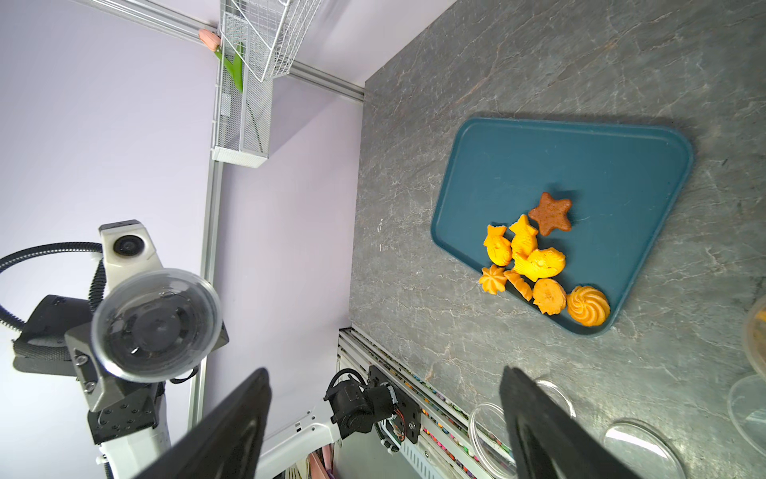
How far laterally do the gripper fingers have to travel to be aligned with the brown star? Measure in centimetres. right by 20.4 centimeters
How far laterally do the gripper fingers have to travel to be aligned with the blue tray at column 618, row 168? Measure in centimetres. right by 25.5 centimeters
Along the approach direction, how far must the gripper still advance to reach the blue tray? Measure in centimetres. 23.3 centimeters
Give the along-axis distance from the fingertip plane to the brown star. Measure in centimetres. 25.2 centimeters
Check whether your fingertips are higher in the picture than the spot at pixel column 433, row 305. no
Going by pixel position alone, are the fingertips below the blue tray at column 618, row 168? yes
